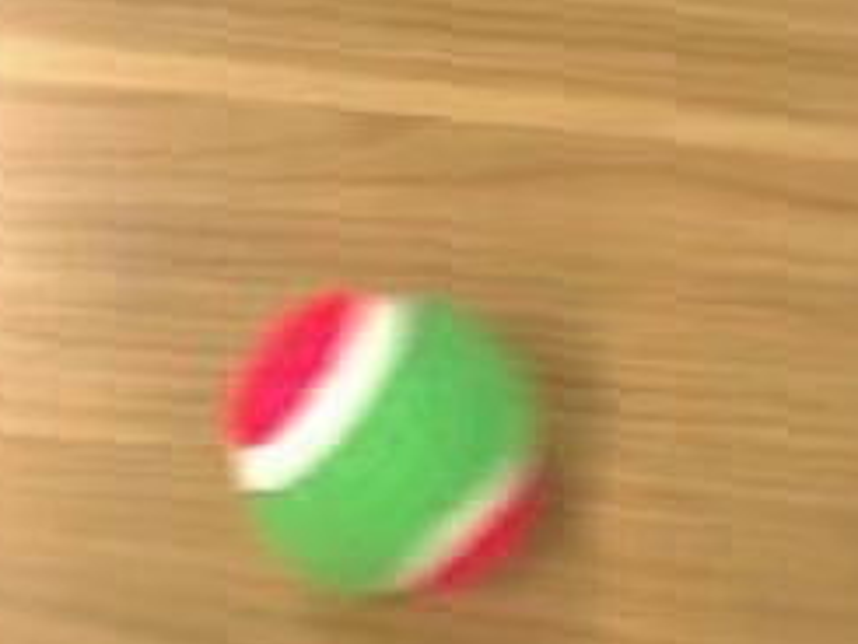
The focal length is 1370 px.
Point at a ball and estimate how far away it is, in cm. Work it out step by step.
Pixel: (383, 418)
Edge pixels: (229, 441), (541, 441)
Size in the image = 541 - 229 = 312 px
Real size: about 6.4 cm
Distance = focal length * real size / size in the image = 1370 * 6.4 / 312 = 28.1 cm
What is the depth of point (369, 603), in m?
0.313
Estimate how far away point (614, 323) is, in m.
0.337
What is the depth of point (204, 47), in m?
0.364
